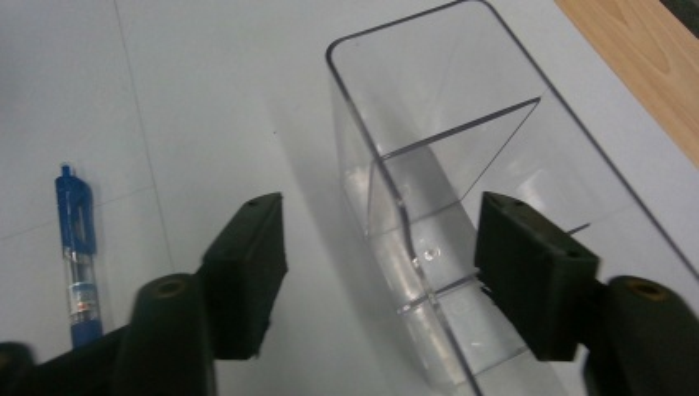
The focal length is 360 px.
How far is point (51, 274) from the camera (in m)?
0.192
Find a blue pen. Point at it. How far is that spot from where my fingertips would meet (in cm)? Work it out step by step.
Where the fingertips would meet: pixel (377, 218), depth ≈ 11.2 cm
Blue pen: pixel (73, 195), depth ≈ 19.9 cm
Ahead = object depth - fingertip depth = 19.9 - 11.2 = 8.7 cm
Right of the fingertips ≈ -16.3 cm
Down from the fingertips ≈ -0.8 cm
Total distance = sqrt(ahead^2 + right^2 + down^2) = sqrt(8.7^2 + (-16.3)^2 + (-0.8)^2) = 18.5 cm
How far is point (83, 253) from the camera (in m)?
0.189
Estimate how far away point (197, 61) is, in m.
0.241
